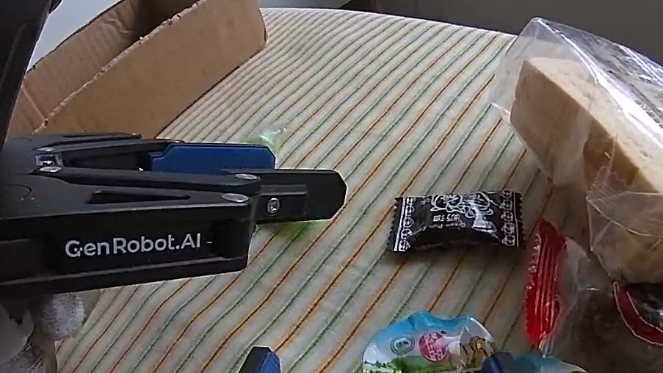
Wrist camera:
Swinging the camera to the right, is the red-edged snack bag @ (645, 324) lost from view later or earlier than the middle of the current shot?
later

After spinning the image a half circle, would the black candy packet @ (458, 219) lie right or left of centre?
left

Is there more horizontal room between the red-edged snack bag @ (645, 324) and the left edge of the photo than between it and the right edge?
yes

